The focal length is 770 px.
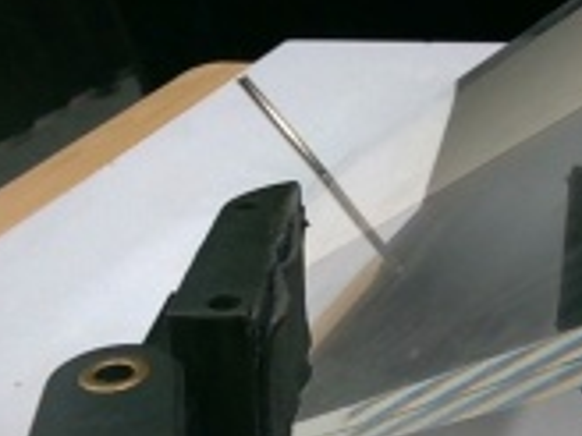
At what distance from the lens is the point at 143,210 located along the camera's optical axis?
438 millimetres

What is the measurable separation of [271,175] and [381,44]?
0.638 ft

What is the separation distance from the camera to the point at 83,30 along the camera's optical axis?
2.653 metres

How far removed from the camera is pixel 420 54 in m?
0.545

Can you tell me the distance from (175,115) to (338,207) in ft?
0.829

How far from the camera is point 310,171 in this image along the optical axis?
430 mm

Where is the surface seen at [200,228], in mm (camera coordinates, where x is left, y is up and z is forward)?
(45, -6, 403)

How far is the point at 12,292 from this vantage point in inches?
15.49

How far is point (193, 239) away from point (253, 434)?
0.315 meters

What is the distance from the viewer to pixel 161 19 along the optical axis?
4.723ft

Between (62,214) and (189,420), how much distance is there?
1.293ft

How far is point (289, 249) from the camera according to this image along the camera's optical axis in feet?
0.348

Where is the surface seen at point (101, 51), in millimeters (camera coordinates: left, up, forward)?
(621, 552, 2728)

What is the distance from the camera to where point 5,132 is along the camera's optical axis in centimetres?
248.7

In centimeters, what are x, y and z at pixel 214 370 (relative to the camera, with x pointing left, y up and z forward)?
(0.8, -1.6, 8.2)

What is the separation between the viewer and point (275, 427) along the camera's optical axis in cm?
8.9
